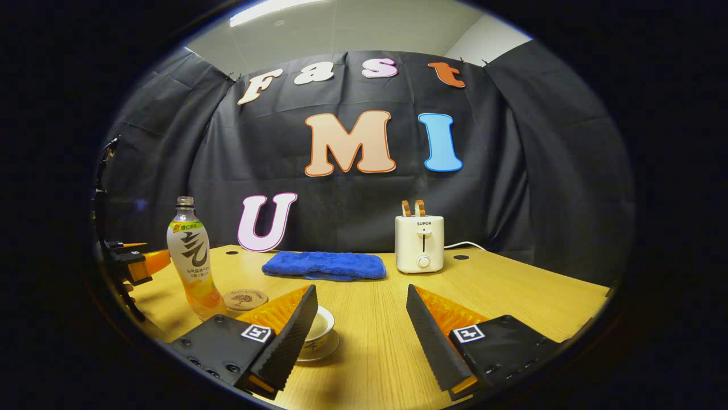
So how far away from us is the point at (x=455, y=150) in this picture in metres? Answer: 0.744 m.
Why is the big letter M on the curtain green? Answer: The letter M isn't green; it's a peachy orange colour.
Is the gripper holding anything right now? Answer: No, its jaws are open and empty.
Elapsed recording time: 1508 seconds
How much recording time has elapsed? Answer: 1508 seconds
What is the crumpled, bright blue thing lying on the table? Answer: A blue cloth or towel
